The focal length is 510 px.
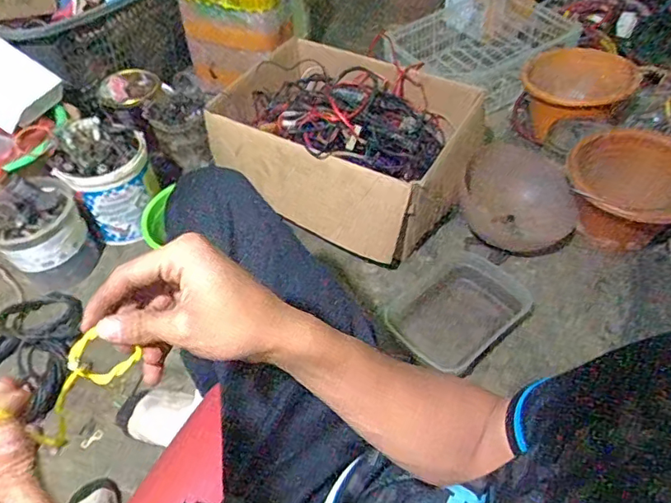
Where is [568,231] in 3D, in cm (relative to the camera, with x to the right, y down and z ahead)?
(48.6, -4.2, 107.2)

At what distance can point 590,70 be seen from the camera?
3.911 ft

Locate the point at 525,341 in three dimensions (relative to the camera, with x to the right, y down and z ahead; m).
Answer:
(0.344, 0.163, 0.931)

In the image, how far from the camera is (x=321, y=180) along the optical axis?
954 millimetres

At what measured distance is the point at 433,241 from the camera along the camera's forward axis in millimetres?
1065

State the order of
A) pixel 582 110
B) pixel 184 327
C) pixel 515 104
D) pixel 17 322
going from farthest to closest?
pixel 515 104 → pixel 582 110 → pixel 17 322 → pixel 184 327

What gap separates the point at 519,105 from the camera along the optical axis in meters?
1.282

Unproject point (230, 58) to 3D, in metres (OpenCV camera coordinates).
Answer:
(-0.280, -0.515, 1.368)

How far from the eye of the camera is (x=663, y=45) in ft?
4.836

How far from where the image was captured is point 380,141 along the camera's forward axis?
1013 millimetres

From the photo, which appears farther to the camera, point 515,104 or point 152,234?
point 515,104

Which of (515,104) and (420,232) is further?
(515,104)

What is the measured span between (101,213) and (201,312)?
84.7cm

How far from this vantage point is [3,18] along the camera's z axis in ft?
3.698

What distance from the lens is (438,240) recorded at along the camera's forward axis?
3.495 feet

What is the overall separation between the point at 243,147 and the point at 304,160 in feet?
0.564

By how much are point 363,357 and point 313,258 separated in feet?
2.225

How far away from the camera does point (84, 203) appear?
1.030 metres

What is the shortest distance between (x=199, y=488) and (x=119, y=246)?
26.64 inches

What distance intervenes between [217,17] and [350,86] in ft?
1.612

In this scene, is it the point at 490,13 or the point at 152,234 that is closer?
the point at 152,234

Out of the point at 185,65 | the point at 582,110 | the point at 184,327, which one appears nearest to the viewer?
the point at 184,327

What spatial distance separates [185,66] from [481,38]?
83.4 cm
